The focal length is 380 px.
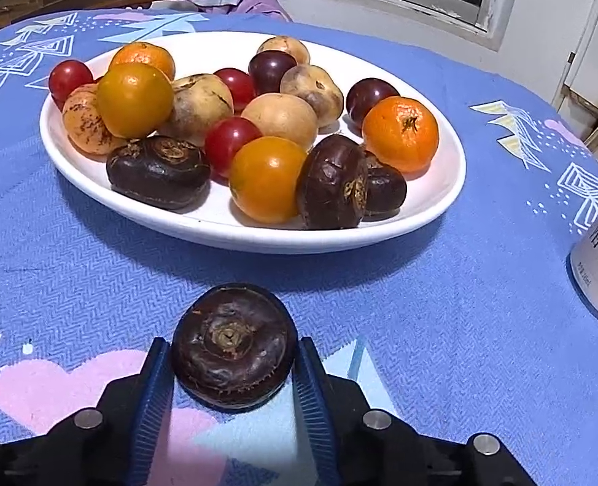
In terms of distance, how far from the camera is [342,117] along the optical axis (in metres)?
0.26

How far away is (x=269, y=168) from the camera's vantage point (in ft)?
0.49

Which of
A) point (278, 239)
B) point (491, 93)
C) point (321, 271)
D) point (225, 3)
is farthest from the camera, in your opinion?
point (225, 3)

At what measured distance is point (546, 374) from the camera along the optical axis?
0.15 m

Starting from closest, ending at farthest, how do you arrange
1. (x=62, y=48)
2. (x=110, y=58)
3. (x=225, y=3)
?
(x=110, y=58)
(x=62, y=48)
(x=225, y=3)

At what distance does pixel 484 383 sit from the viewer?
0.481 feet

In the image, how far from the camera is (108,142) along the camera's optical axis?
16.9 cm

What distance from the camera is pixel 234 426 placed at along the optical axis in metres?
0.12

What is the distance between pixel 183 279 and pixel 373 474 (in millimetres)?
113

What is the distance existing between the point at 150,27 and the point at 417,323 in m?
0.42

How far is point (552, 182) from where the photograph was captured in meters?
0.29

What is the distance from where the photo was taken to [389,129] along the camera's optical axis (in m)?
0.20

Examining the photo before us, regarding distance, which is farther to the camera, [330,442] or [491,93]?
[491,93]

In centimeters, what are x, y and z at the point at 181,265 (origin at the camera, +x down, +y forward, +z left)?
(1.0, 15.7, 5.0)

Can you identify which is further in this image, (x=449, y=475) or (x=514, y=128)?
(x=514, y=128)

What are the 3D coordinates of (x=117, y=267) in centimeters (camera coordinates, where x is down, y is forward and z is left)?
(1.1, 15.0, 7.8)

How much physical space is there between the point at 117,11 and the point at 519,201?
0.56 m

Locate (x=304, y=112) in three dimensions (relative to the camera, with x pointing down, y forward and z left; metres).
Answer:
(-0.071, 0.198, -0.004)

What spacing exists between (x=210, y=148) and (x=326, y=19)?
1199mm

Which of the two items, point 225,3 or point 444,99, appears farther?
point 225,3

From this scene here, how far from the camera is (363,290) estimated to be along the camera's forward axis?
169mm

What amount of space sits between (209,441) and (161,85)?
14.7cm

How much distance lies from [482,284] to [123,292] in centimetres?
17.9
